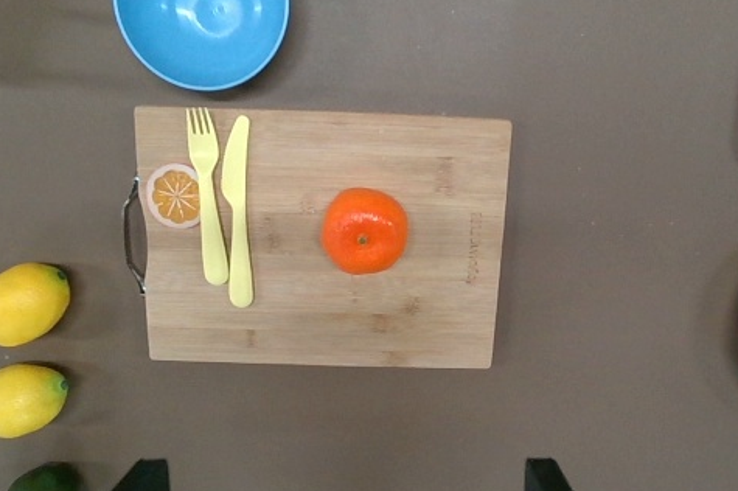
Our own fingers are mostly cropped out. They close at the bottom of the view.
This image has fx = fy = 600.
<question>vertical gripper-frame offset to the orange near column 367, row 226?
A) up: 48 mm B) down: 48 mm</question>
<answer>A) up: 48 mm</answer>
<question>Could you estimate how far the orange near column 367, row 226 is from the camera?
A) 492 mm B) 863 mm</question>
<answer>A) 492 mm</answer>
